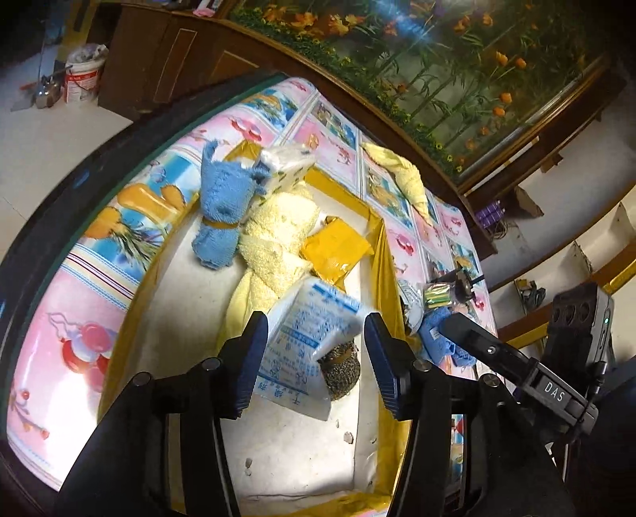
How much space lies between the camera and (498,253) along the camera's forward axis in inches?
59.50

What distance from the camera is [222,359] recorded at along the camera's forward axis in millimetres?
81

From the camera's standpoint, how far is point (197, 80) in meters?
0.964

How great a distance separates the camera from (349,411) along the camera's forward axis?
0.173 meters

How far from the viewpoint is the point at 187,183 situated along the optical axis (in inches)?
7.23

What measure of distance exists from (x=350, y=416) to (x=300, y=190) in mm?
202

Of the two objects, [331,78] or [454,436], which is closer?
[454,436]

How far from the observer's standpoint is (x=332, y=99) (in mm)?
1053

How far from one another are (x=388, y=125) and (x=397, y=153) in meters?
0.186

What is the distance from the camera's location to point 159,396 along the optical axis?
0.061m

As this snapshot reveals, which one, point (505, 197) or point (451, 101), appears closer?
point (451, 101)

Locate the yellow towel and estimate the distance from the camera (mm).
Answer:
[274,242], 162 mm

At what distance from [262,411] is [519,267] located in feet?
6.241

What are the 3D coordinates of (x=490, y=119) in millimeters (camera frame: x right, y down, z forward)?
(1074, -860, 1026)

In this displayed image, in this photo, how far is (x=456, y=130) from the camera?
1.159m

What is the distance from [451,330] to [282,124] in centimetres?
35.3

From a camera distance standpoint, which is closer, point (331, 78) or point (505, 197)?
point (331, 78)

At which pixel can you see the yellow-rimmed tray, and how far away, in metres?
(381, 255), 0.256 metres

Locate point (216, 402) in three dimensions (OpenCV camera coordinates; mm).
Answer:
(-31, 44, 63)

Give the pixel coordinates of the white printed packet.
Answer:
(313, 338)
